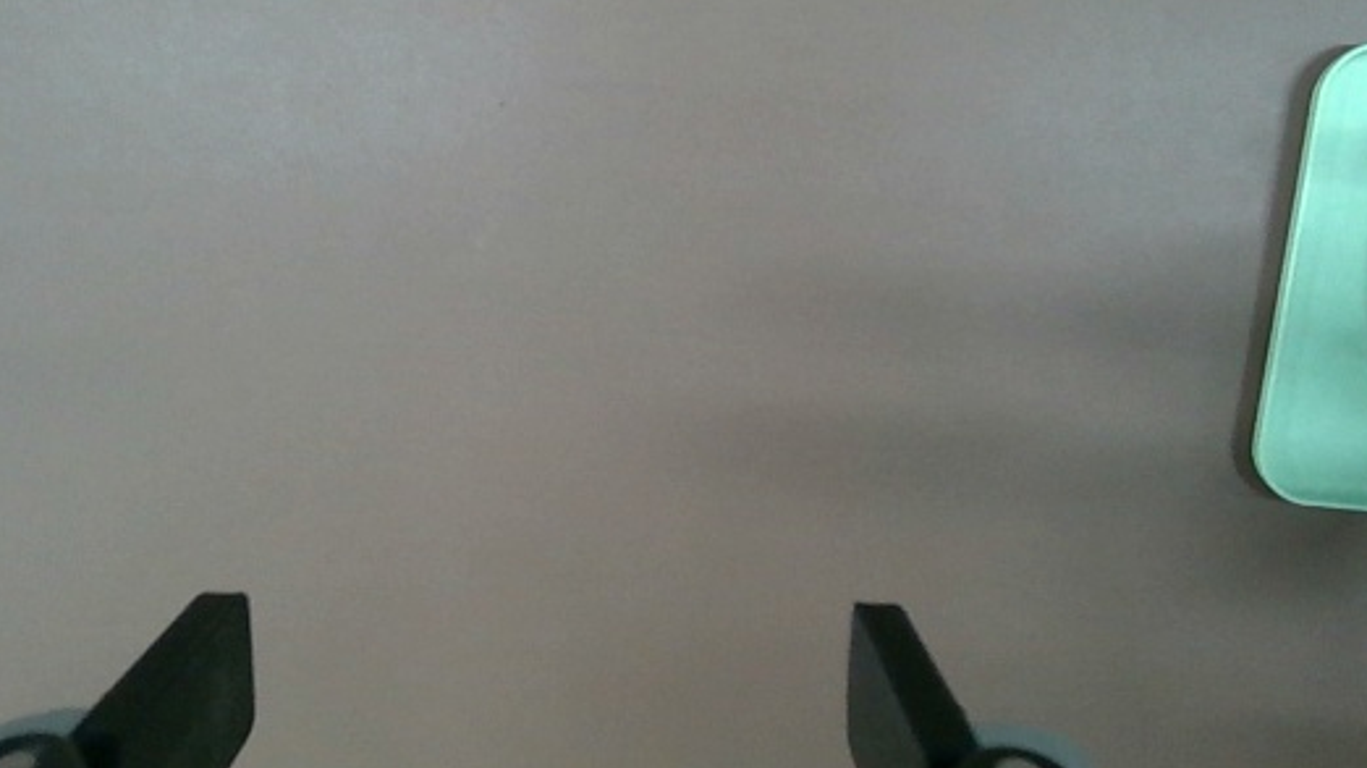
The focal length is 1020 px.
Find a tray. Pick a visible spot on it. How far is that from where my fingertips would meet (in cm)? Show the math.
Where the fingertips would meet: pixel (552, 660), depth: about 16.4 cm
Tray: pixel (1355, 294), depth: about 57.9 cm
Forward = object depth - fingertip depth = 57.9 - 16.4 = 41.5 cm
Right of the fingertips: about 43.6 cm
Down from the fingertips: about -5.1 cm
Total distance = sqrt(forward^2 + right^2 + down^2) = sqrt(41.5^2 + 43.6^2 + (-5.1)^2) = 60.4 cm
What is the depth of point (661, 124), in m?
0.576
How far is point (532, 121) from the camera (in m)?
0.576
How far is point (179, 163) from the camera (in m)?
0.580
